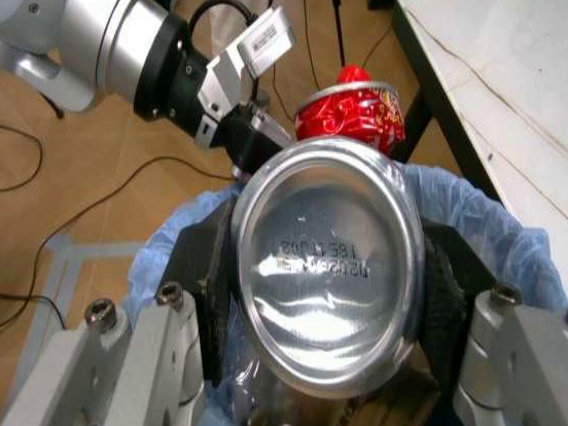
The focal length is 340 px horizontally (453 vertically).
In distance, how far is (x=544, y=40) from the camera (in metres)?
0.530

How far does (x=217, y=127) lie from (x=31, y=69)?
14.5 cm

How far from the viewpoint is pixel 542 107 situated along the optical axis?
43.7 centimetres

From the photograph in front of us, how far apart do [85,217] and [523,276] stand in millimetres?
1372

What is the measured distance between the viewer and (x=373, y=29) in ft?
7.034

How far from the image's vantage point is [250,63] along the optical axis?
0.254 m

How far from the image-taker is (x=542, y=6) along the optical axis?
0.592 meters

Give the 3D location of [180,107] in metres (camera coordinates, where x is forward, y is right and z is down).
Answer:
(0.261, -0.082, -0.062)

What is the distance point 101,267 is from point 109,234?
0.350 ft

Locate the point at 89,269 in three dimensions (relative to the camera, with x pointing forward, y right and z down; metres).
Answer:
(1.133, -0.680, 0.146)

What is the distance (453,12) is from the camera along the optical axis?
56.0 centimetres

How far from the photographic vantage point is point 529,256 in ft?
0.651

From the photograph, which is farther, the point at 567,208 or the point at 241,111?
the point at 567,208

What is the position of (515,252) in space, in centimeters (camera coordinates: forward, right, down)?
(20.7, 14.1, 1.8)

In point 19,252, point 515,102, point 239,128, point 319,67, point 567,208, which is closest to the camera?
point 239,128

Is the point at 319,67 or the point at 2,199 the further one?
the point at 319,67

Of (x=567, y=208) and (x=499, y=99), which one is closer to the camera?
(x=567, y=208)

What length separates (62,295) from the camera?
3.537 ft

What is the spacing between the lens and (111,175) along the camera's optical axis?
1.349 m

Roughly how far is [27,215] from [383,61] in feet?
6.060

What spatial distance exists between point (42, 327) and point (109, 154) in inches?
23.51

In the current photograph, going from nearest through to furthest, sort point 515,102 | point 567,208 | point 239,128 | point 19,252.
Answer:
point 239,128, point 567,208, point 515,102, point 19,252

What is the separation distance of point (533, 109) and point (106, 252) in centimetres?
122.5
